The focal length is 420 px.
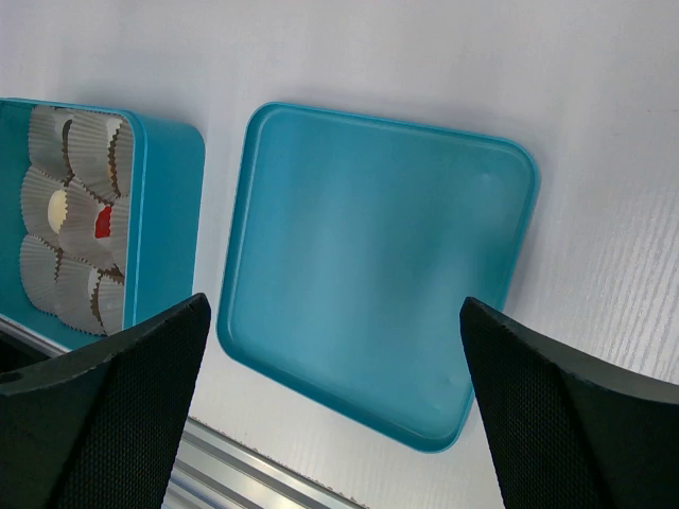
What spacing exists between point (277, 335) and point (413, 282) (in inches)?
4.29

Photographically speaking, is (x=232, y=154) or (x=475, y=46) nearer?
(x=475, y=46)

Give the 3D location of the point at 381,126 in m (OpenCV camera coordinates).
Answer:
(0.024, -0.076, 0.248)

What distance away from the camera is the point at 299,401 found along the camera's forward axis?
294 millimetres

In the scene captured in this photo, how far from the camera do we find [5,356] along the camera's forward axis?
455 mm

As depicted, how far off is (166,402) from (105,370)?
0.110 feet

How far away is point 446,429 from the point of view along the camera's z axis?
24.8 cm

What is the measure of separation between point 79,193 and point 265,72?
0.19 metres

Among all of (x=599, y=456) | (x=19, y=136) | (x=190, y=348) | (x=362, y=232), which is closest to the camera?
(x=599, y=456)

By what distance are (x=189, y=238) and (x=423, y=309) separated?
0.18 m

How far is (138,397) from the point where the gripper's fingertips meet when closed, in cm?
7.1

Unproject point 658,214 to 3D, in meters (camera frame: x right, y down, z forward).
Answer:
(0.149, -0.018, 0.192)

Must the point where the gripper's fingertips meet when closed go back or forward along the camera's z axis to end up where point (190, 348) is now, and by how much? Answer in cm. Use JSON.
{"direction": "back", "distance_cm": 1.8}

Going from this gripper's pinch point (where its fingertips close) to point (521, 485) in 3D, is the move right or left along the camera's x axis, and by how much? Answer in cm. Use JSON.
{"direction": "right", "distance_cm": 4.6}

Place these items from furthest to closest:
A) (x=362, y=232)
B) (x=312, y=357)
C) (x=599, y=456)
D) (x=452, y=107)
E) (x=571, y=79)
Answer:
(x=312, y=357) → (x=362, y=232) → (x=452, y=107) → (x=571, y=79) → (x=599, y=456)

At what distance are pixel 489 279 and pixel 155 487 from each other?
0.18 m

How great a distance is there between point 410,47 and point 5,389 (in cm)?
24.0

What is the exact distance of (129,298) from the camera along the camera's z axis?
0.927 feet

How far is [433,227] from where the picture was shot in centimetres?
24.0

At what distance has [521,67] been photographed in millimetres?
212

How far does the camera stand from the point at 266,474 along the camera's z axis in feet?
1.03

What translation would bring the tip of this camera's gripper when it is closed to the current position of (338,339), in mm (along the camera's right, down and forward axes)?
(1, 39, 125)

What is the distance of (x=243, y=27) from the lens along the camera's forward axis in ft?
0.94

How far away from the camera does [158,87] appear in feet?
1.07

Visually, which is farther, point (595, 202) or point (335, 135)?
point (335, 135)

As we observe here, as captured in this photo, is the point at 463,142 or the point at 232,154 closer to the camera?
the point at 463,142

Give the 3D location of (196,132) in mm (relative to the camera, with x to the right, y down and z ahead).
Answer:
(-108, -91, 310)
